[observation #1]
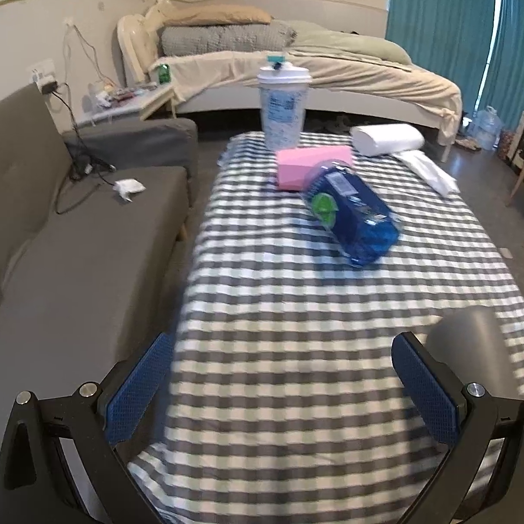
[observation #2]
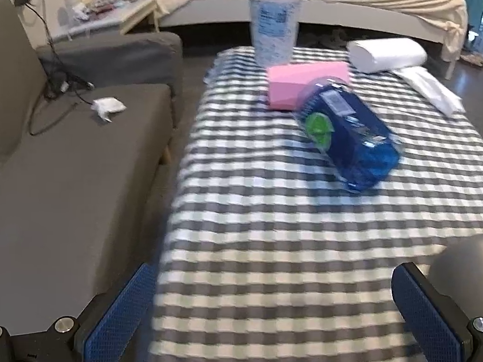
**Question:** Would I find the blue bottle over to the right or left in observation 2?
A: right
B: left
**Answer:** A

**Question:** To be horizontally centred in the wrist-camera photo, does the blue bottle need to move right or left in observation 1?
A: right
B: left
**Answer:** B

